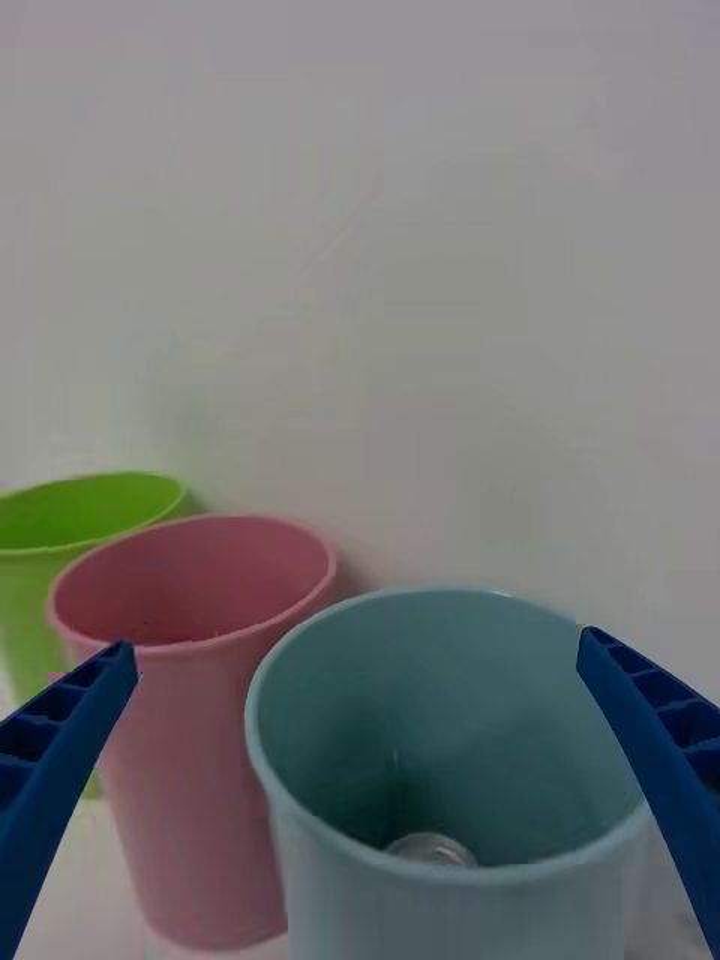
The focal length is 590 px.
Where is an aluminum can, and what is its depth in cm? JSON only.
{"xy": [431, 852], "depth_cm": 35.0}
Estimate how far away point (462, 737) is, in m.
0.330
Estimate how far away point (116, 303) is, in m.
0.506
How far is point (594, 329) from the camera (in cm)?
25.5
